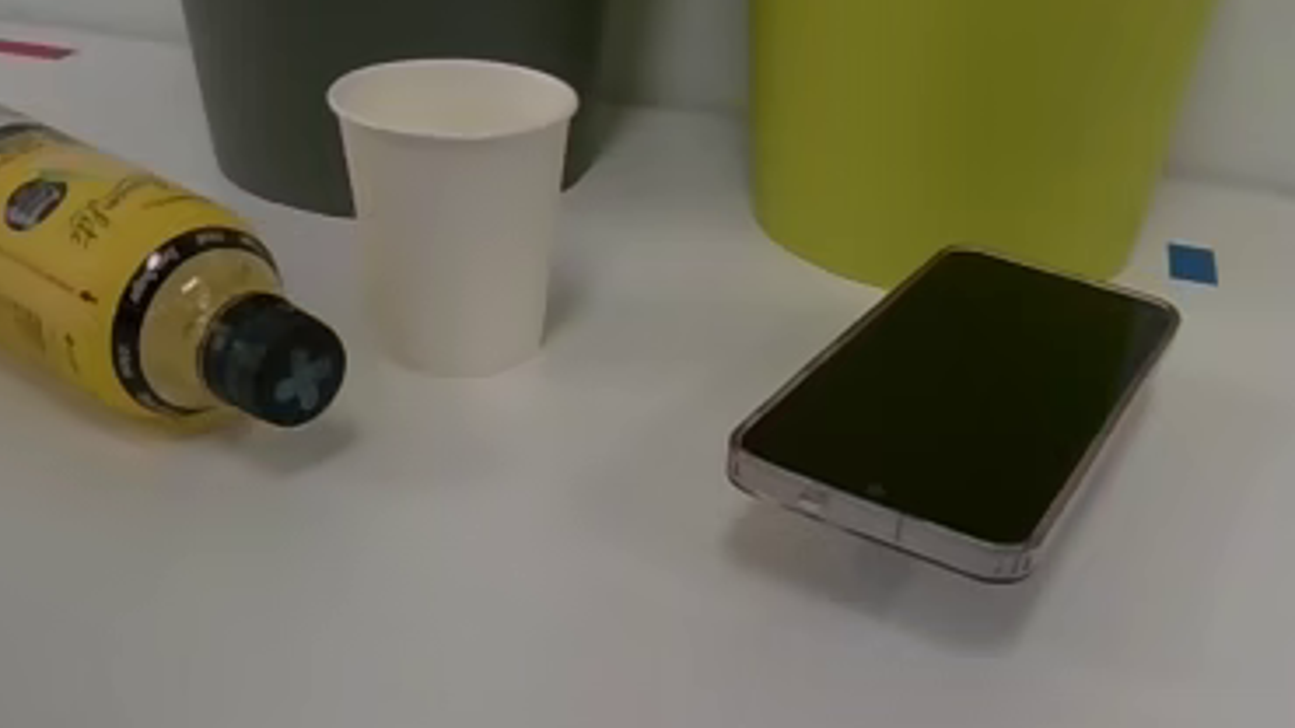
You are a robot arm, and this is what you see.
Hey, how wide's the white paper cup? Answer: Approx. 57mm.
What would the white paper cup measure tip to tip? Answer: Approx. 100mm.
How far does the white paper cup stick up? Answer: Approx. 82mm.
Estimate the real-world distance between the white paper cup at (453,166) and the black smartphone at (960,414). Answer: Approx. 157mm.
